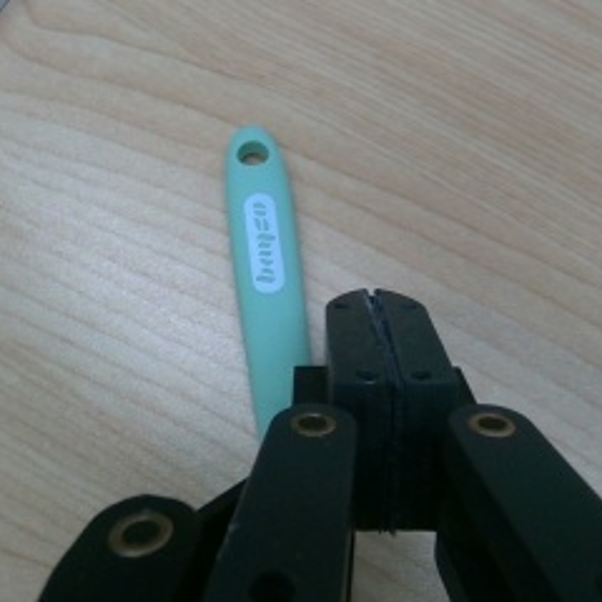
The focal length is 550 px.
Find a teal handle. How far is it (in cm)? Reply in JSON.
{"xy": [264, 244], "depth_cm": 11.8}
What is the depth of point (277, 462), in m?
0.065
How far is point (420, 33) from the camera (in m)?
0.150
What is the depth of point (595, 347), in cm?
12.0
